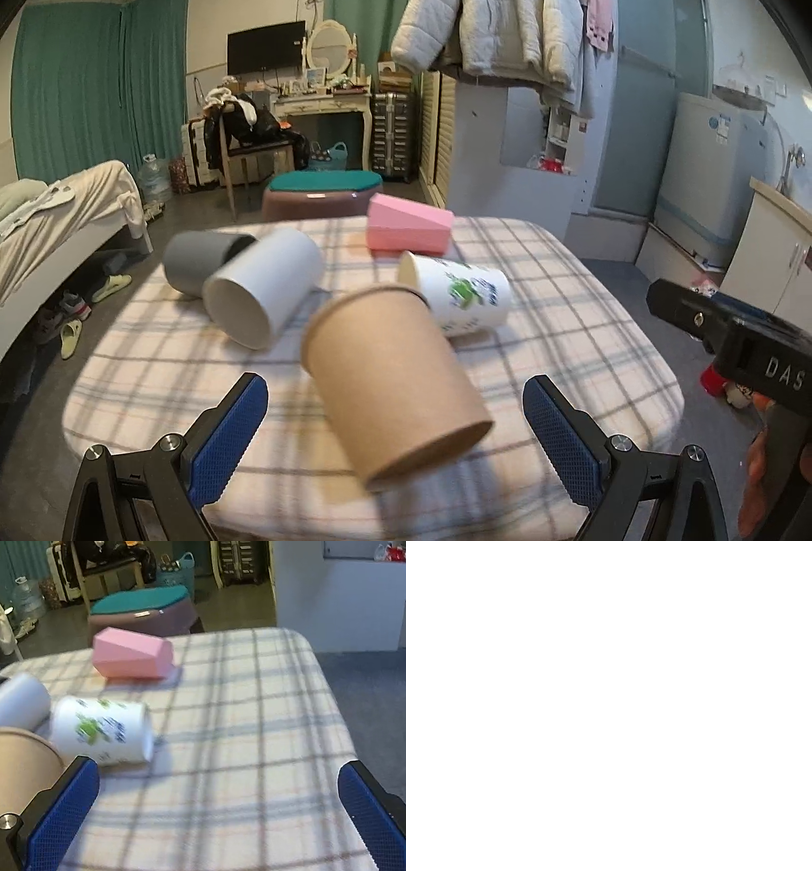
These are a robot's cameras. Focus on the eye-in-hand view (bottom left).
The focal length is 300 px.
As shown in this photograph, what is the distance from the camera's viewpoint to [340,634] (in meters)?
1.203

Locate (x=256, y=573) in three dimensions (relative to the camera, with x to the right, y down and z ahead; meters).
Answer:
(0.422, -1.053, 2.155)

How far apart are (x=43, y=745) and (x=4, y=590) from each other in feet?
12.724

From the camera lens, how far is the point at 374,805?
7.7 cm

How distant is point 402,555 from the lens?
37.18 inches

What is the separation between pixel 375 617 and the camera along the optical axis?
111.3 centimetres

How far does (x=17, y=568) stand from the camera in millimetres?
2854

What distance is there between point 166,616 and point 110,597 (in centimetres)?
27.5

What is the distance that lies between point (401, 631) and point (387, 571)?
1.071 ft

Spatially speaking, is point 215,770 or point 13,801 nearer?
point 13,801

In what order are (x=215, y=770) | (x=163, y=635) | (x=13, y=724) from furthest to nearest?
(x=163, y=635), (x=13, y=724), (x=215, y=770)

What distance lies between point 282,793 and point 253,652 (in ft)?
0.737

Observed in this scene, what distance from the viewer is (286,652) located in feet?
1.256

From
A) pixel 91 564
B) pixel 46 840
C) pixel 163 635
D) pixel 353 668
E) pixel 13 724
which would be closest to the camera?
pixel 46 840

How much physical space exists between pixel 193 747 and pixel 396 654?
4.375 ft

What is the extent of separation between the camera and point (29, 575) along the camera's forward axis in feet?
9.497

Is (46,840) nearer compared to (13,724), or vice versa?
(46,840)

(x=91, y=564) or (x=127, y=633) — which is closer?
(x=127, y=633)

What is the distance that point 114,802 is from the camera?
0.793ft

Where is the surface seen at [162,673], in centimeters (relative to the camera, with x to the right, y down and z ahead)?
(-5.2, -4.0, 37.0)

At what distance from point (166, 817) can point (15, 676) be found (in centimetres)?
26.0

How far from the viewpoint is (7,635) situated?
1513 millimetres

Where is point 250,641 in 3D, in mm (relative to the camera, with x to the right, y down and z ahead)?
(70, -95, 422)
